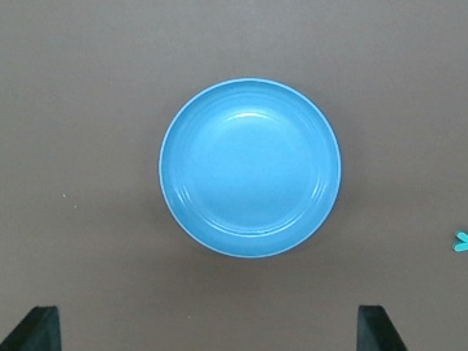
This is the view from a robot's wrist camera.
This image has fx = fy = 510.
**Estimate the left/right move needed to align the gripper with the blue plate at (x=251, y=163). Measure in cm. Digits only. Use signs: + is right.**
+2.0

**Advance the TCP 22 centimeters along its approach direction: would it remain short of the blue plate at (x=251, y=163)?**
yes

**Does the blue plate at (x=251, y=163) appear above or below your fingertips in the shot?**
above

